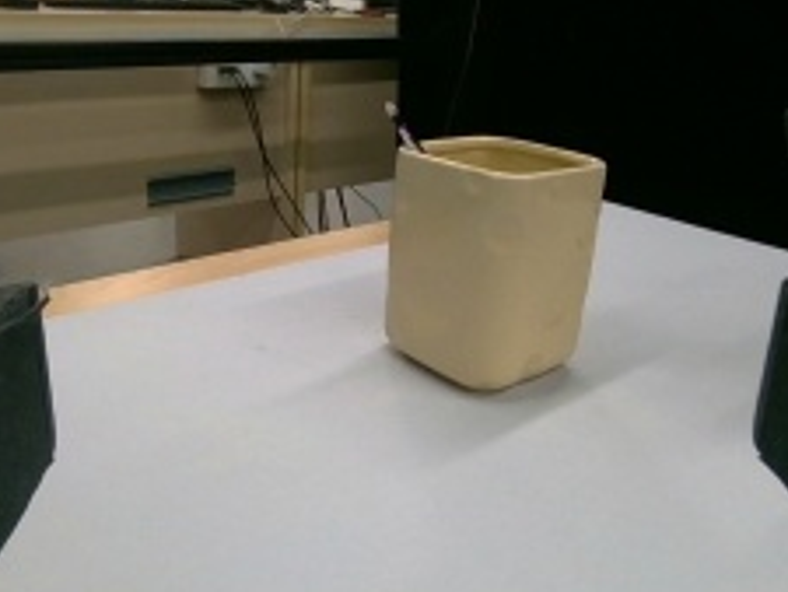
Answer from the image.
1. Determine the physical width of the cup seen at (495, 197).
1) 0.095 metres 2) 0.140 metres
1
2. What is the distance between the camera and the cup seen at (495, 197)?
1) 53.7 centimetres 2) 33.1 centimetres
2
